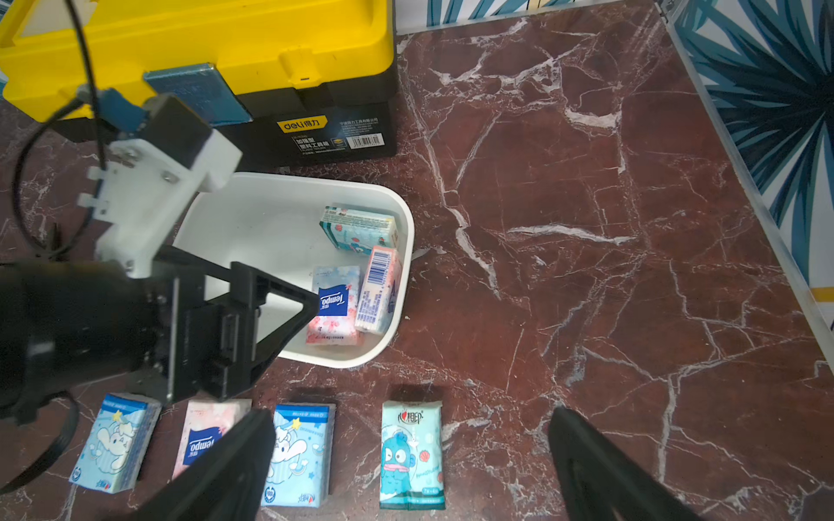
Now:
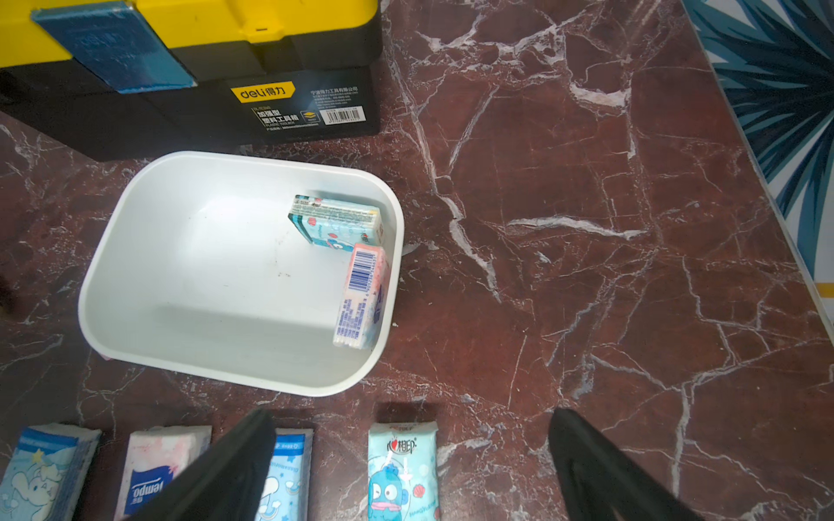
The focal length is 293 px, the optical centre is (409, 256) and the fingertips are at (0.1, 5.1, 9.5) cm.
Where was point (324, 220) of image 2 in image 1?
[348, 227]
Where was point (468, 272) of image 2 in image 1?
[472, 273]
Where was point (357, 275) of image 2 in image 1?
[374, 271]
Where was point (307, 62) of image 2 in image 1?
[338, 101]
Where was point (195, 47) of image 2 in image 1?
[254, 93]
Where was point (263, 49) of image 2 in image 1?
[305, 93]
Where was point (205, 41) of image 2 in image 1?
[262, 88]
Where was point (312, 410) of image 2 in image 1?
[335, 389]
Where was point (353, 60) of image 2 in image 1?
[375, 97]
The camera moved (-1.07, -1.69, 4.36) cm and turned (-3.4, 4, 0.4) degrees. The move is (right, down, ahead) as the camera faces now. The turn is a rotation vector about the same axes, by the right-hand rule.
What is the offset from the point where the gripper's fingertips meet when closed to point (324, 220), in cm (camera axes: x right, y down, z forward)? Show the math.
In image 1: (348, 227)
Lens distortion: small, but non-square pixels can throw off triangulation
Depth by eye ≈ 24.4 cm
Right of the camera ≈ -7.1 cm
Down from the camera ≈ -2.8 cm
Offset = (right, down, depth) - fingertips = (-7.1, -2.8, 24.4) - (0.1, 5.1, 9.5) = (-7.2, -7.9, 14.9) cm
Between the fingers? no
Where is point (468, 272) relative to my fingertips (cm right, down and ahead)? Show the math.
In image 1: (472, 273)
Lens distortion: small
With the camera's turn undone = (472, 273) rotated by (3.4, -4, -0.4) degrees = (451, 255)
Disparity in x = 451 - 468 = -17 px
Pixels from centre = 451 - 409 = 42 px
Depth = (focal length · move right - pixels from centre · move ahead) / disparity = (293 · (-1.07) - 42 · 4.36) / (-17) = (-313.51 - 183.12) / (-17) = -496.63 / (-17) = 29.2 cm
Right of the camera ≈ 5.8 cm
Down from the camera ≈ 1.4 cm
Offset = (right, down, depth) - fingertips = (5.8, 1.4, 29.2) - (0.1, 5.1, 9.5) = (5.7, -3.7, 19.7) cm
Between the fingers? no
